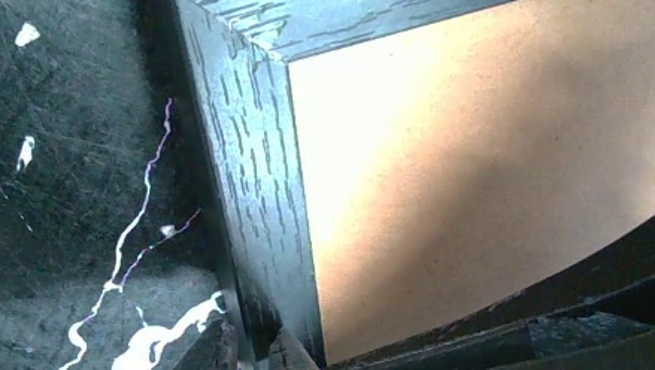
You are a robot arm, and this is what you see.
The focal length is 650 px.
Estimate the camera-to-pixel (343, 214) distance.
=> 159 millimetres
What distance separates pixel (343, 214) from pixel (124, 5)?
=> 69 millimetres
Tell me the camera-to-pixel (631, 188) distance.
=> 189 millimetres
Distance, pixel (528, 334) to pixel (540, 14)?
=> 70 millimetres
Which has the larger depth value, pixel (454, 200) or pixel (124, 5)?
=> pixel (454, 200)
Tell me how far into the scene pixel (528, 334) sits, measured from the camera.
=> 135 millimetres
